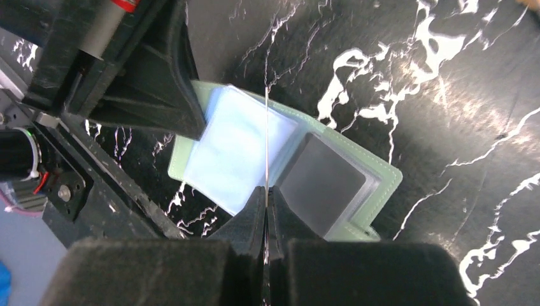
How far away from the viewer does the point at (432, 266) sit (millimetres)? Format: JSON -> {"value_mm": 32}
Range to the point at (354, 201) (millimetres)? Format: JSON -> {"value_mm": 181}
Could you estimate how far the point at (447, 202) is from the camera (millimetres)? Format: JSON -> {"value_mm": 171}
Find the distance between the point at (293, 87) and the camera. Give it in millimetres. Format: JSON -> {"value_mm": 202}
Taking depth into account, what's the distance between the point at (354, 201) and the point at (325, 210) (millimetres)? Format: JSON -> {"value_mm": 22}
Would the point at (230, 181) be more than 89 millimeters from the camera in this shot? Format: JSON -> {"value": true}
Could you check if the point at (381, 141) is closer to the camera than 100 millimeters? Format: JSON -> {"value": false}
